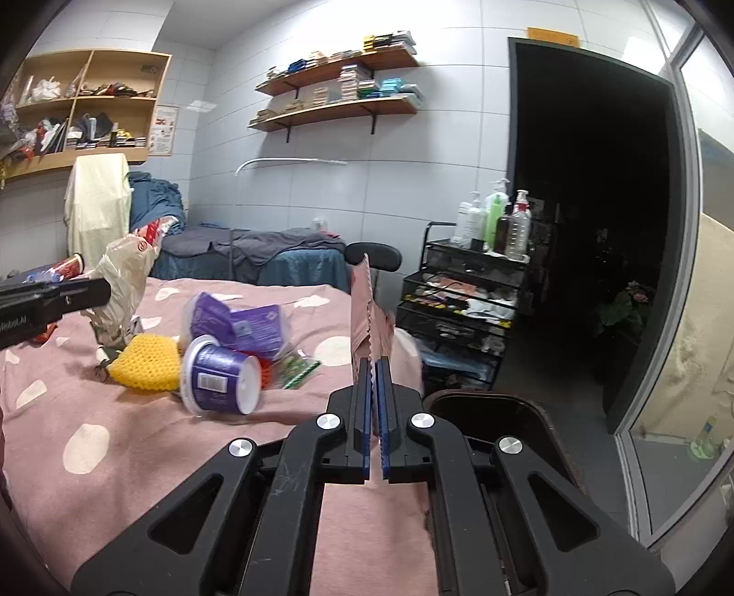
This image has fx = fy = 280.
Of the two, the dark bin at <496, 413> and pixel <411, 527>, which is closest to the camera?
Pixel <411, 527>, I think.
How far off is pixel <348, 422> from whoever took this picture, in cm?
Maybe 8.3 cm.
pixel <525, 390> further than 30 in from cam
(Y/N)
Y
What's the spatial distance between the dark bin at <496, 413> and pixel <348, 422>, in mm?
423 mm or so.
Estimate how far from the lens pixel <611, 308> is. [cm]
143.8 cm from the camera.
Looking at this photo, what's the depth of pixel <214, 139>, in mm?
Estimated at 2149 mm.
